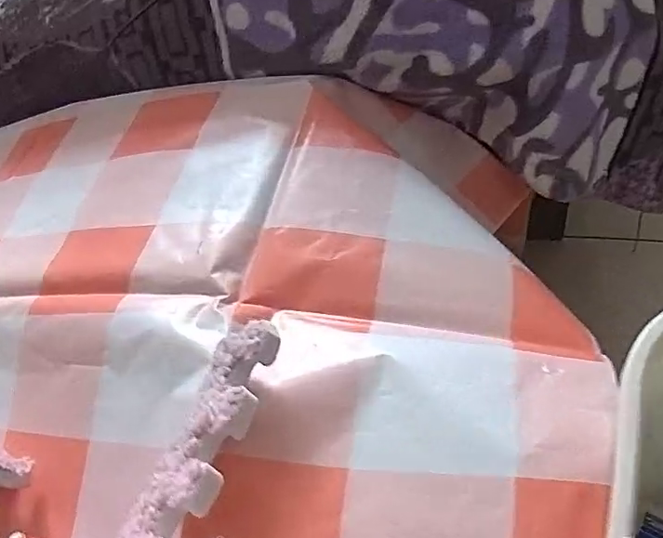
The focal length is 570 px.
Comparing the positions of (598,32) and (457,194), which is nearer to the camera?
(598,32)

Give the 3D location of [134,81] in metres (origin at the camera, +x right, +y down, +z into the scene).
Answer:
(-0.144, -0.143, 0.391)

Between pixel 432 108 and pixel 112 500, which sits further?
pixel 432 108

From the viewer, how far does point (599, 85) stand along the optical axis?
30.0 cm

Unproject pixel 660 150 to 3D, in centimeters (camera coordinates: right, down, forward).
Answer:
(22.3, -9.3, 34.7)

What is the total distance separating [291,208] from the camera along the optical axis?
270 mm

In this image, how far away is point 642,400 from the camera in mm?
173

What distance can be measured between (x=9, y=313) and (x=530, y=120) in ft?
1.023

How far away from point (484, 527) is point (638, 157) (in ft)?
0.966

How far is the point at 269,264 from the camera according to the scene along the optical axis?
25.0cm

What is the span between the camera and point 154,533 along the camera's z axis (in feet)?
0.519

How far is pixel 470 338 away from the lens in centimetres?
22.2

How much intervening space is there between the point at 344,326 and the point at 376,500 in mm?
74

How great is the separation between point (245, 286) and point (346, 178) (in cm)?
7.6

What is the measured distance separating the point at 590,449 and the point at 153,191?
9.41 inches

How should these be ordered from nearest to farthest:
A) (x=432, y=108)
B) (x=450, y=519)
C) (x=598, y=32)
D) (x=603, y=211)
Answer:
(x=450, y=519) → (x=598, y=32) → (x=432, y=108) → (x=603, y=211)

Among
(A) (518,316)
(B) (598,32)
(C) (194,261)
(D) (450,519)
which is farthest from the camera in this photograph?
(B) (598,32)

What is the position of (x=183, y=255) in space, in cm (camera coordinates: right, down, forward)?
(-6.7, -0.7, 25.8)

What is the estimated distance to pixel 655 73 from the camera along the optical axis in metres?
0.313

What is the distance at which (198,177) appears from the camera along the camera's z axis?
292 mm

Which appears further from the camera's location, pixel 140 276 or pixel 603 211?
pixel 603 211

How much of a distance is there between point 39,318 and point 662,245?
530 mm

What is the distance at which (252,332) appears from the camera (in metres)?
0.209
